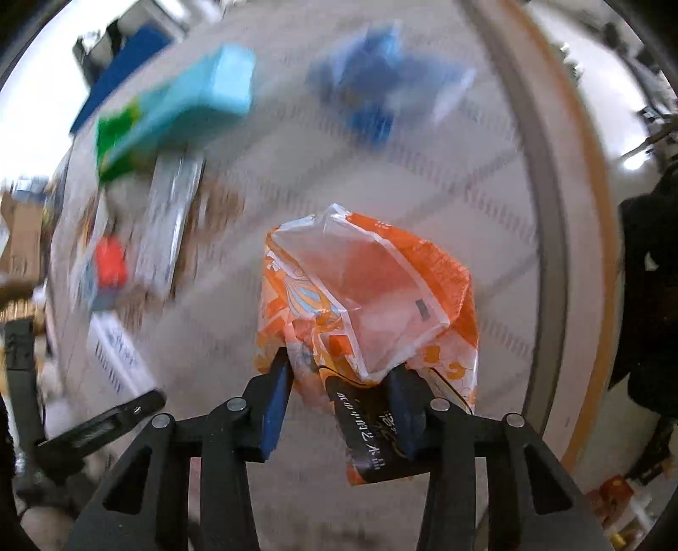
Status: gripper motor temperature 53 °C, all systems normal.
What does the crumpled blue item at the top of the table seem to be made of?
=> Thin, see-through plastic
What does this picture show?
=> A black two-fingered gripper is at a crumpled orange and clear wrapper on a light patterned table, with other packages and a crumpled blue item farther back.
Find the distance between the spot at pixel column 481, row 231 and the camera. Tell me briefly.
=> Estimated at 11.2 cm.
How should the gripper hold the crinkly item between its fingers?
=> Gently, without tearing it
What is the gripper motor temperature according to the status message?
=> The gripper motor temperature is 53 °C.
